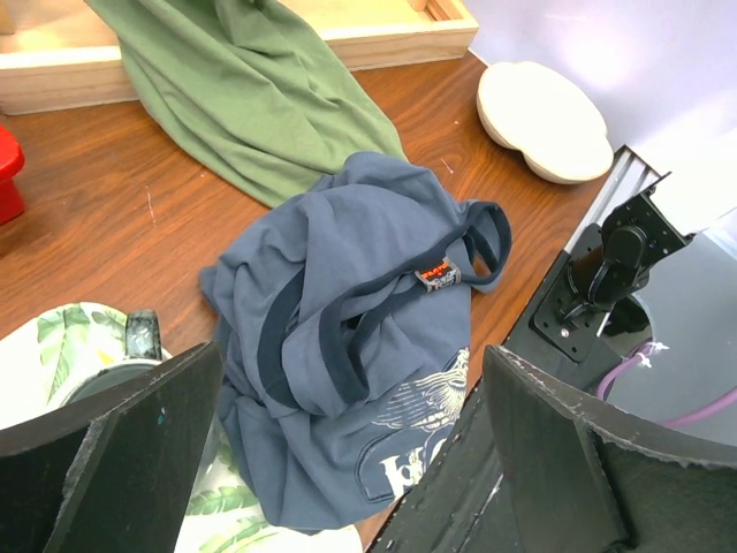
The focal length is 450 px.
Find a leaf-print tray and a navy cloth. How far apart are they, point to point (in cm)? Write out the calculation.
Leaf-print tray: pixel (70, 342), depth ~ 33.7 cm
Navy cloth: pixel (324, 379), depth ~ 29.3 cm
Gap across the image ~ 19.9 cm
Depth gap = 33.7 - 29.3 = 4.4 cm
Distance = sqrt(gap across the image**2 + depth gap**2) = sqrt(19.9**2 + 4.4**2) = 20.4 cm
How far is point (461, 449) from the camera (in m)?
0.403
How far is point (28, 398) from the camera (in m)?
0.314
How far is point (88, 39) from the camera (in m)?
0.457
